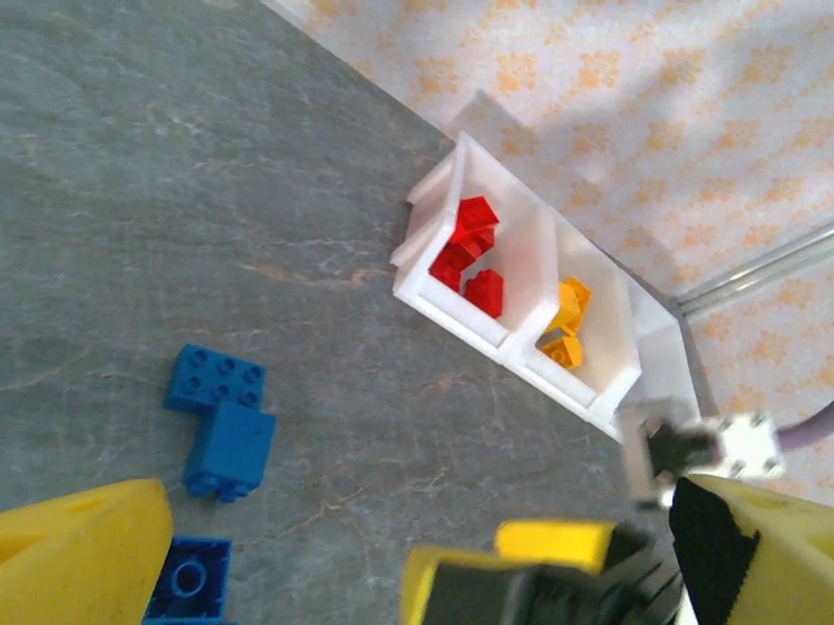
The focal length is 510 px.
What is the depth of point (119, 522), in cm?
8.2
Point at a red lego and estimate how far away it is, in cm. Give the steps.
Position in the image: (485, 289)
Opposite edges: (472, 279), (502, 300)
Span in pixels = √((502 − 472)² + (300 − 279)²) = 37 px
Physical span ≈ 3.4 cm
Depth = focal length × physical span / span in pixels = 510 × 3.4 / 37 = 46.9 cm
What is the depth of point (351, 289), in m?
0.407
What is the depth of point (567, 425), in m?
0.514
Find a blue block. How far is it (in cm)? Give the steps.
Position in the image: (206, 378)
Opposite edges: (173, 374), (260, 399)
Span in pixels = √((260 − 173)² + (399 − 374)²) = 91 px
Physical span ≈ 4.8 cm
Depth = focal length × physical span / span in pixels = 510 × 4.8 / 91 = 26.9 cm
